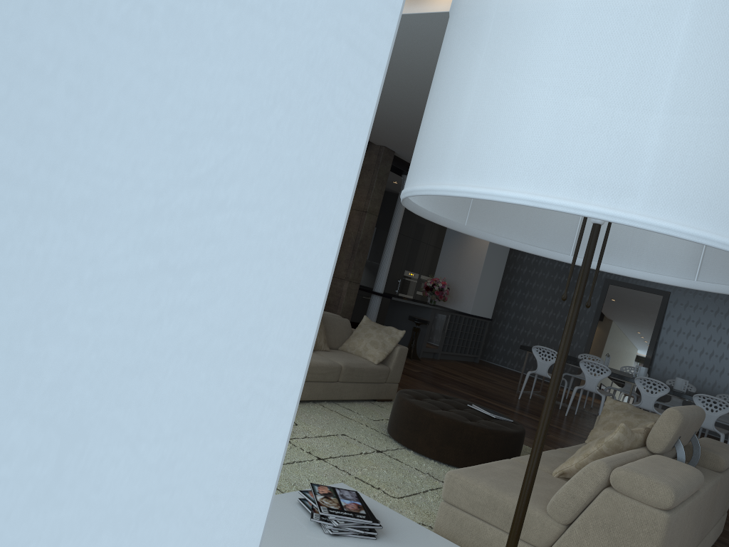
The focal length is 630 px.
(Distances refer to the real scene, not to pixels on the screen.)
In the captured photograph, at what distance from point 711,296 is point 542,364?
4429 millimetres

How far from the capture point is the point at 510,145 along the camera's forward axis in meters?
0.86

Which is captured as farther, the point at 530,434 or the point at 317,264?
the point at 530,434

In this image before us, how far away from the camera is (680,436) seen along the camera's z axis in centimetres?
336

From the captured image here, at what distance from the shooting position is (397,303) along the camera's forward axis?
1141cm

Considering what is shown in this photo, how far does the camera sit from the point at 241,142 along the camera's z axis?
0.75 feet

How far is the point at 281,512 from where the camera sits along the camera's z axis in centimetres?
256

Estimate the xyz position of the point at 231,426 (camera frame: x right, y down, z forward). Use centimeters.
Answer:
(-5, 6, 25)

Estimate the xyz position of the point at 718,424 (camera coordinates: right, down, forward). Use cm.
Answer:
(613, 261, 1093)

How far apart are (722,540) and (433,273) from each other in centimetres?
1068

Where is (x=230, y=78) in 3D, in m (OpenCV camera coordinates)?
(-0.05, -0.07, 0.22)

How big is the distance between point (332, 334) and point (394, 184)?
651 cm

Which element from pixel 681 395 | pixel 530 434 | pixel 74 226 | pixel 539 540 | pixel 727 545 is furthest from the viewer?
pixel 681 395

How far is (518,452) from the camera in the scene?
15.6ft

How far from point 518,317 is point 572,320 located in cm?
1261

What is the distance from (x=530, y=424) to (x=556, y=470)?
3897 mm

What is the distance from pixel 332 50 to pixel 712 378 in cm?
1260

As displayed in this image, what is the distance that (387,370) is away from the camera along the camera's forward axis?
6119mm

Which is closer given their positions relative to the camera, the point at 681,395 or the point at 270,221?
the point at 270,221

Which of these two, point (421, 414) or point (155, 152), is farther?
point (421, 414)

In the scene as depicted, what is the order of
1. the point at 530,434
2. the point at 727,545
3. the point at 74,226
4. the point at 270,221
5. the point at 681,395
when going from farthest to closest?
1. the point at 681,395
2. the point at 530,434
3. the point at 727,545
4. the point at 270,221
5. the point at 74,226

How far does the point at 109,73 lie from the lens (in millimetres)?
186

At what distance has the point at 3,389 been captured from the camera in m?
0.18
